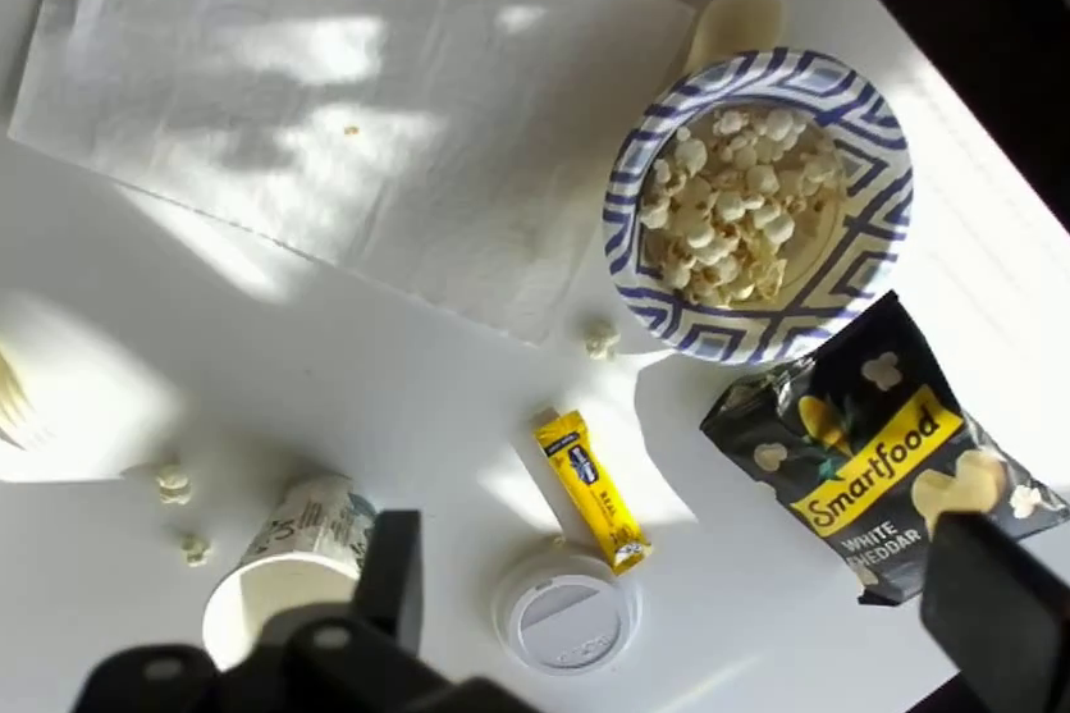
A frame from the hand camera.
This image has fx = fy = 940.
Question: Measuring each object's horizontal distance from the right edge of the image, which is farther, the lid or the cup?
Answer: The cup.

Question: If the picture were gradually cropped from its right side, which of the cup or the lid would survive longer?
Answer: The cup.

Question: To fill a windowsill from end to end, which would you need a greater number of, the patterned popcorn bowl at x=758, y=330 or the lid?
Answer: The lid.

